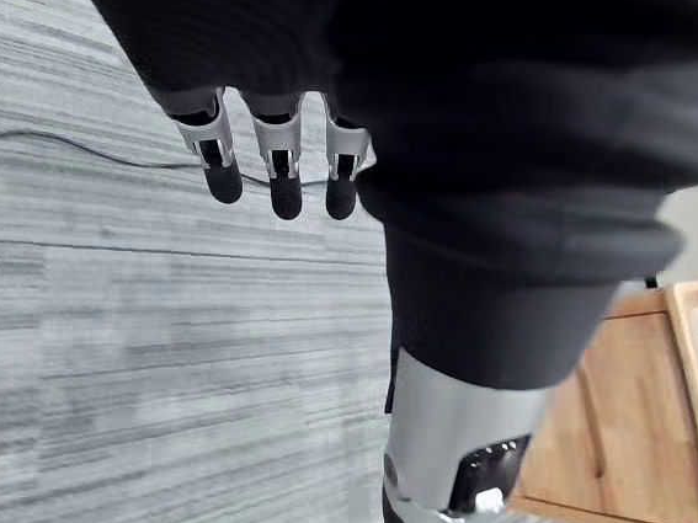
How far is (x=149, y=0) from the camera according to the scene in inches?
2.33

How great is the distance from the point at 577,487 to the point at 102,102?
968mm

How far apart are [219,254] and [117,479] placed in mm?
306

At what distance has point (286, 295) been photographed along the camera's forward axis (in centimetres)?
62.3

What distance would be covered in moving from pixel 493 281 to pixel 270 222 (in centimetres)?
61.1

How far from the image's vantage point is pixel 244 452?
0.531 meters

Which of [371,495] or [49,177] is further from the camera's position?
[371,495]

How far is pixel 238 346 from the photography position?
557mm

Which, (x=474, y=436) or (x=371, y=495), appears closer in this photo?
(x=474, y=436)

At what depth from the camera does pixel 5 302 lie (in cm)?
41.9

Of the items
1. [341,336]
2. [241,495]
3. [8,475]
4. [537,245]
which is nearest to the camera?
[537,245]

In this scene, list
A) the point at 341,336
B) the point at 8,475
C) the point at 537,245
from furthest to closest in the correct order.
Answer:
1. the point at 341,336
2. the point at 8,475
3. the point at 537,245

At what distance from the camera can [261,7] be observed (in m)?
0.056

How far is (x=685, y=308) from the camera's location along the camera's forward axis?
0.516m

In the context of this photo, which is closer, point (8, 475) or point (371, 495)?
point (8, 475)

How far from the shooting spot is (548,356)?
0.057 m

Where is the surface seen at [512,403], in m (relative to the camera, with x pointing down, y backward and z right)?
(0.023, -0.060, 0.027)

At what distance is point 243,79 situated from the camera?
0.269 feet

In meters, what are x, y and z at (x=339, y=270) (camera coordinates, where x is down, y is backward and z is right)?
(0.016, -0.700, -0.019)

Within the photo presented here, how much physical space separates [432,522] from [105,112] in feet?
2.023

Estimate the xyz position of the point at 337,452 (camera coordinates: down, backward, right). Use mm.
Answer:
(317, -618, -19)

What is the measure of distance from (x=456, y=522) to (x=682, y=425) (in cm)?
65.9

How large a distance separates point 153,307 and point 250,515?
0.317 metres
